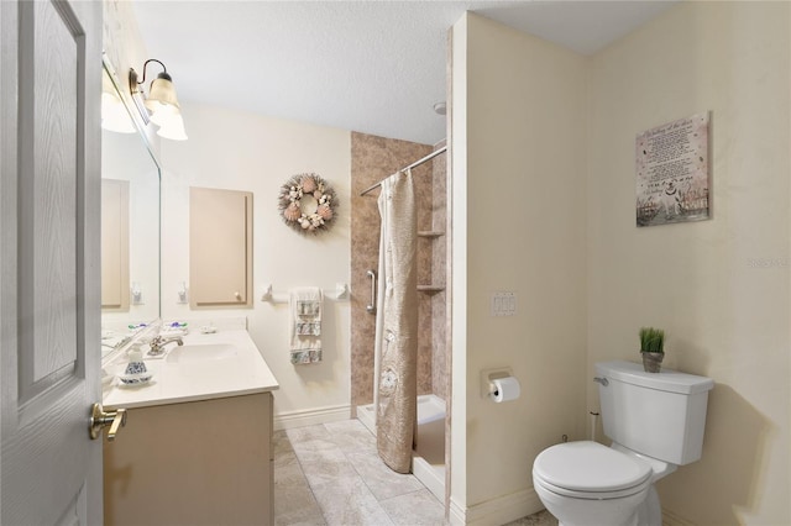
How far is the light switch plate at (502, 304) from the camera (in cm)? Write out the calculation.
Edge pixels: (490, 303), (517, 303)
True span ~ 12.8 cm
Span in pixels = 517 - 490 = 27 px
Focal length ~ 380 px
Depth = focal length * true span / span in pixels = 380 * 12.8 / 27 = 180.1 cm
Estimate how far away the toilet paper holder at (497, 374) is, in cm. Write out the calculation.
Edge pixels: (479, 374), (512, 374)
True span ~ 15.7 cm
Span in pixels = 512 - 479 = 33 px
Depth = focal length * true span / span in pixels = 380 * 15.7 / 33 = 180.8 cm
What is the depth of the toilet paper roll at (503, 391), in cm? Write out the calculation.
Edge pixels: (489, 389), (520, 389)
True span ~ 14.4 cm
Span in pixels = 520 - 489 = 31 px
Depth = focal length * true span / span in pixels = 380 * 14.4 / 31 = 176.5 cm
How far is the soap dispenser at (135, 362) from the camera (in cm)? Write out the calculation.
Edge pixels: (135, 345), (135, 375)
True span ~ 11.3 cm
Span in pixels = 375 - 345 = 30 px
Depth = focal length * true span / span in pixels = 380 * 11.3 / 30 = 143.1 cm
